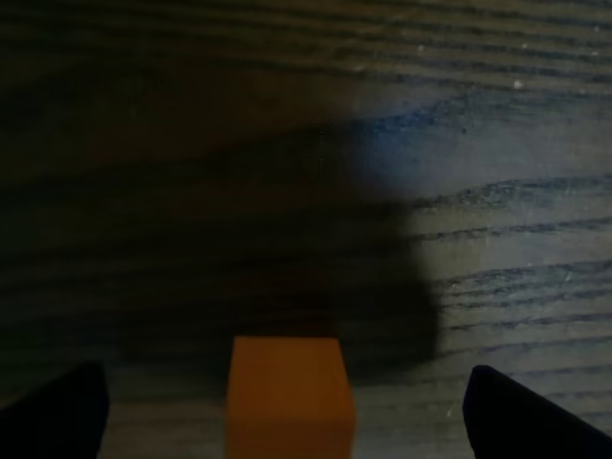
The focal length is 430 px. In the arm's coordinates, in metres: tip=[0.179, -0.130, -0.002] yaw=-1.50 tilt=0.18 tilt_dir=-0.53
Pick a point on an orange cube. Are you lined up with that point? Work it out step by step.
Orange cube: at (288, 398)
Spot straight below the gripper: (281, 391)
Error right in the picture ≈ 0.001 m
Error up in the picture ≈ 0.005 m
Picture right, in the arm's axes = (cos(yaw), sin(yaw)) = (cos(-1.50), sin(-1.50)) = (0.071, -0.997)
Picture up, in the arm's axes = (-sin(yaw), cos(yaw)) = (0.997, 0.071)
Move = error right × picture right + error up × picture up = 0.001 × (0.071, -0.997) + 0.005 × (0.997, 0.071) = (0.005, -0.001) m
Goal = tip + move = (0.179, -0.130) + (0.005, -0.001) = (0.184, -0.131) m
Length of the move = √(0.005² + (-0.001)²) = 0.005 m
Lined up (within 0.02 m)? 0.005 < 0.02, so yes
